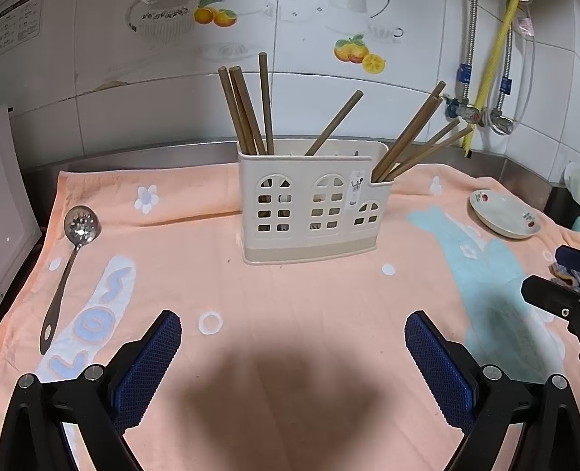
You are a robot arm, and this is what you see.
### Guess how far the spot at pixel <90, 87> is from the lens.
31.0 cm

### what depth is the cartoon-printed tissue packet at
not found

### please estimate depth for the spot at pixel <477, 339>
25.5 cm

